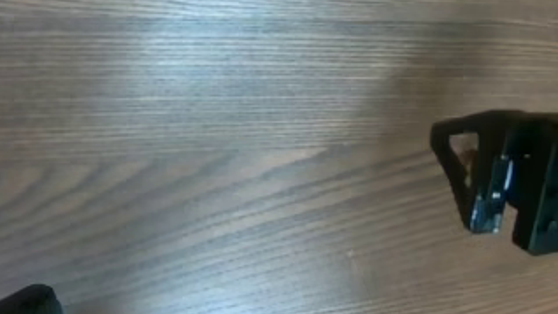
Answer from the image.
Please report the distance between the lens and the spot at pixel column 220, row 48. Tell me briefly. Answer: That's 38.2 cm.
Guess how far the spot at pixel column 167, row 195 is from the lens. Tell me briefly. Answer: Roughly 39.0 cm from the viewpoint.
How much distance lies between the spot at pixel column 146, row 127 and the spot at pixel column 506, row 267, point to point? Tell me briefly. Answer: About 31.1 cm, straight-line.
how far apart the spot at pixel column 167, row 195 and the spot at pixel column 220, row 48
Tell me briefly. Answer: Close to 10.3 cm.
Would you say the spot at pixel column 146, row 127 sits under 70 cm away from the camera? Return a boolean. Answer: True
